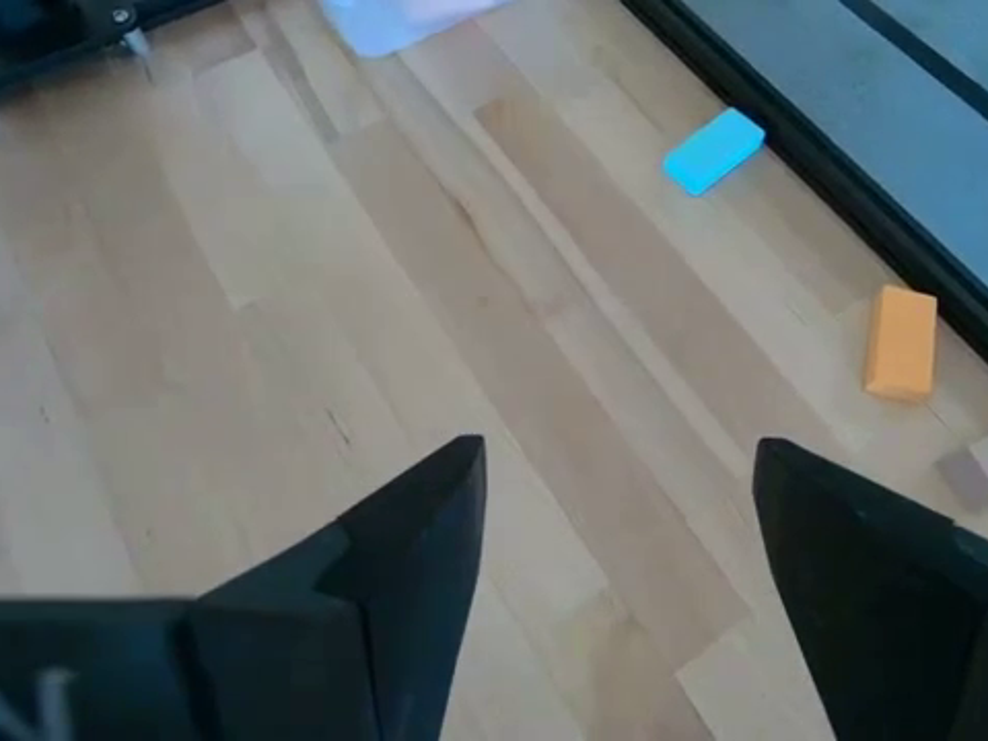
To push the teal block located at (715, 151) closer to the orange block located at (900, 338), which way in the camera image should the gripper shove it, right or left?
right
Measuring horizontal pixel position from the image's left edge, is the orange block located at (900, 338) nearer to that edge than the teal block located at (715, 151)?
no
